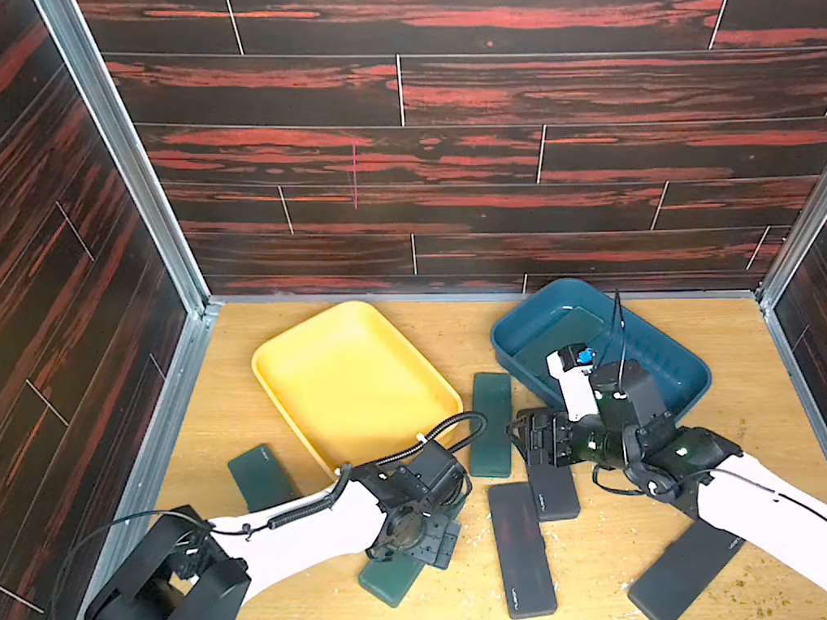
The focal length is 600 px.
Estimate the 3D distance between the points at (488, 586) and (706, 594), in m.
0.310
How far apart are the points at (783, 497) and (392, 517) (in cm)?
36.8
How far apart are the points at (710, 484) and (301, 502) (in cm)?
38.0
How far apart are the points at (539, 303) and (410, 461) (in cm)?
52.3
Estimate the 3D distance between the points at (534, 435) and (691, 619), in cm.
37.5
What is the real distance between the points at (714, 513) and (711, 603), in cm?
37.9
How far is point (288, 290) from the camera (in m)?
1.262
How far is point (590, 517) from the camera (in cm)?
92.8
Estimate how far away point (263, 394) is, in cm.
99.6
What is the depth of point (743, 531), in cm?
54.2
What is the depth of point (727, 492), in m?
0.540
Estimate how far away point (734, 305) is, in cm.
122.1
